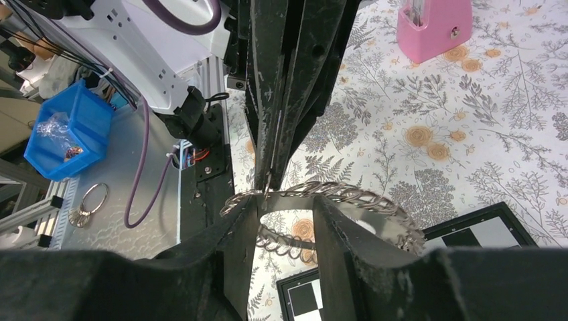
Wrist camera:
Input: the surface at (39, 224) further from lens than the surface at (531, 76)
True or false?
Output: True.
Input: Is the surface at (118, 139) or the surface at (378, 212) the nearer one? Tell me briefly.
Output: The surface at (378, 212) is nearer.
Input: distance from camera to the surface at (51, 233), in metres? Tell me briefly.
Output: The depth is 0.710 metres.
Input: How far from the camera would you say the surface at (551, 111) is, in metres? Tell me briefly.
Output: Its depth is about 0.403 metres.
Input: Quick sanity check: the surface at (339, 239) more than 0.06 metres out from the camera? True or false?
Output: True.
